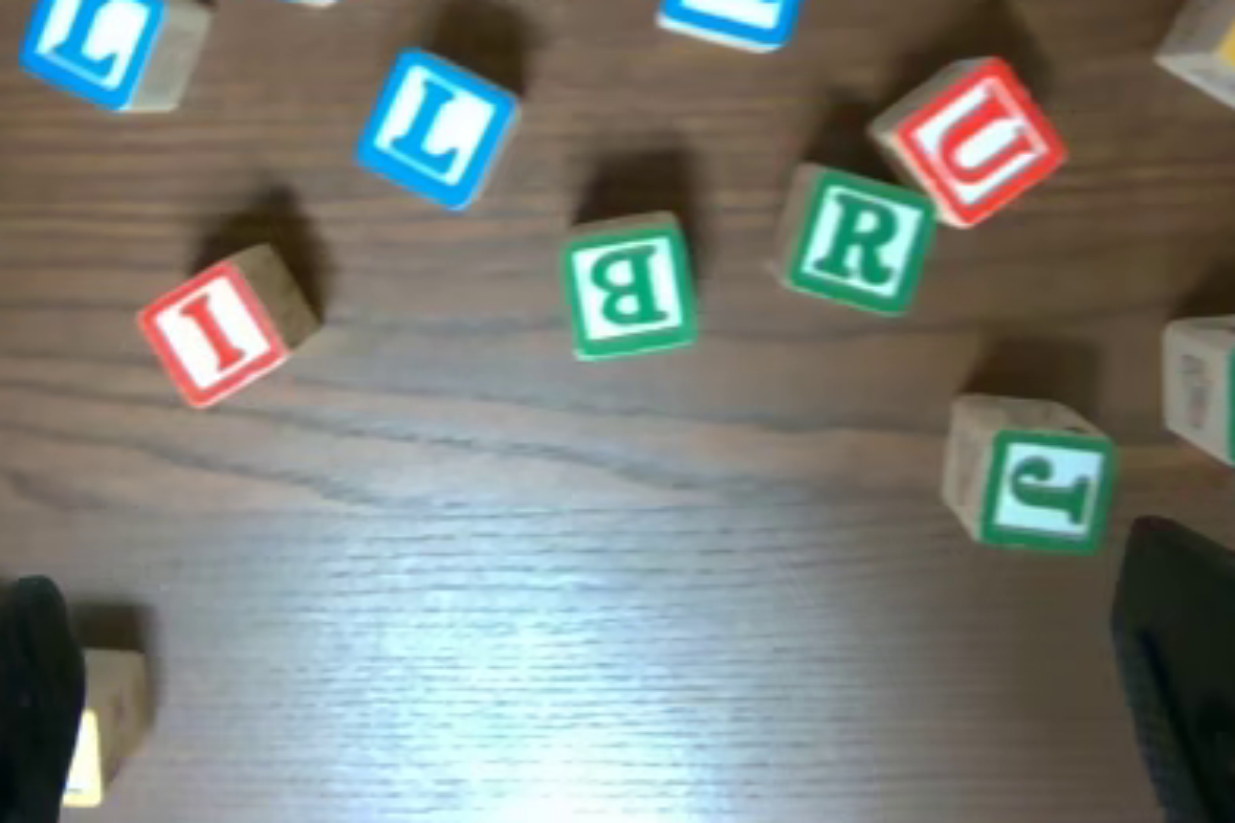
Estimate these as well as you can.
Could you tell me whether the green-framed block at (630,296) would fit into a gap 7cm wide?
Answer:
Yes
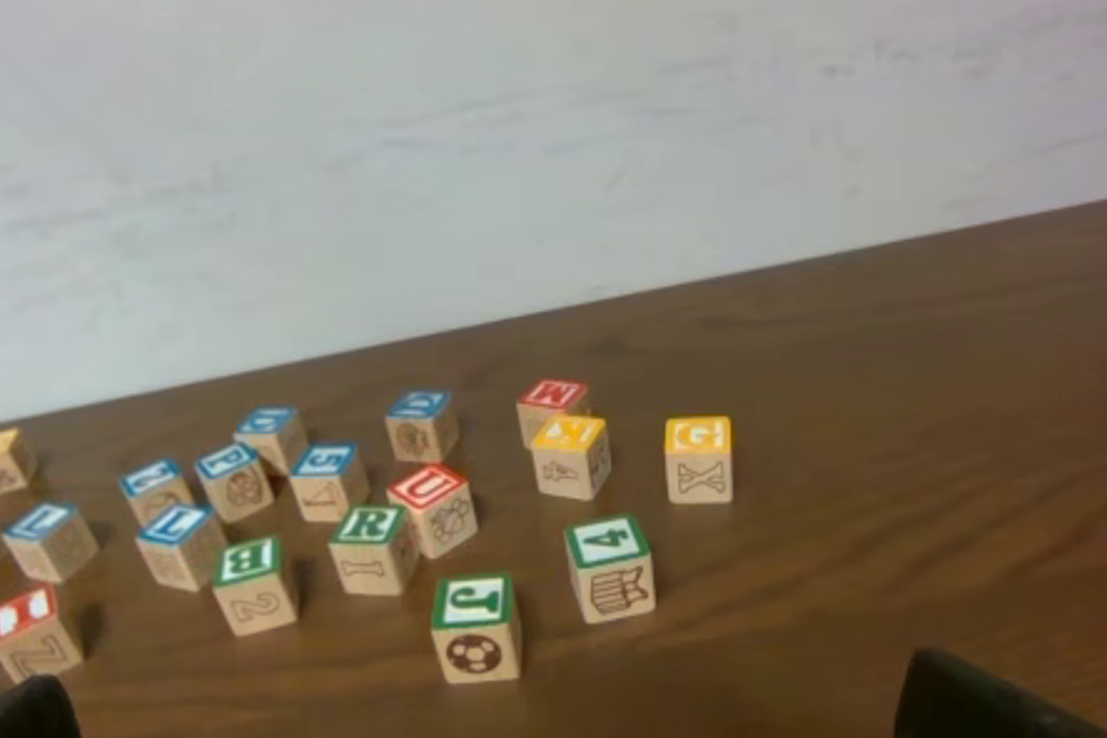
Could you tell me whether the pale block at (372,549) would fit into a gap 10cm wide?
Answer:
Yes
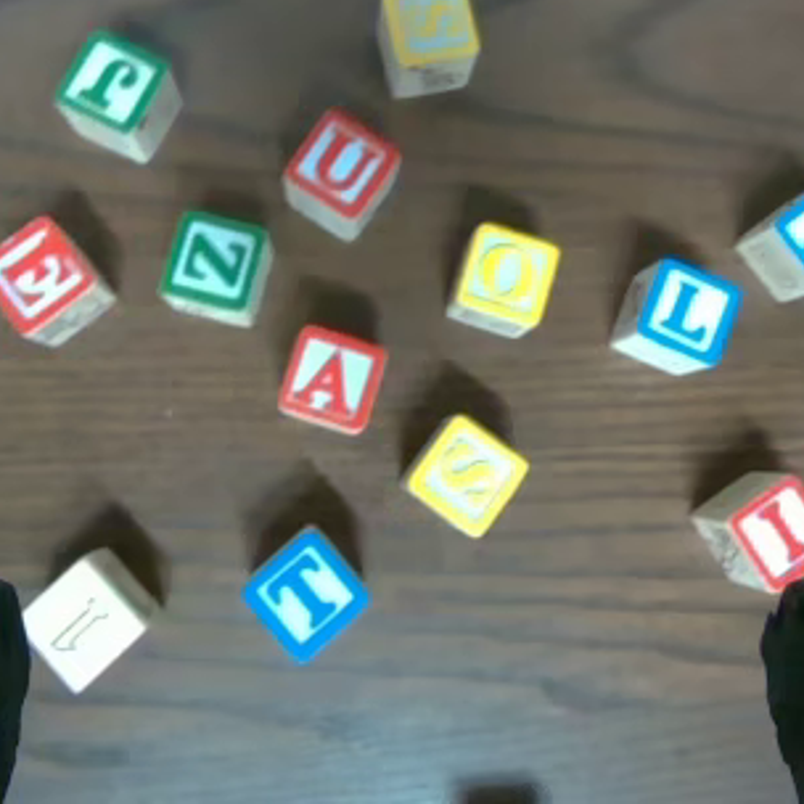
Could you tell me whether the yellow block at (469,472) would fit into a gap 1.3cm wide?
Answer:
No
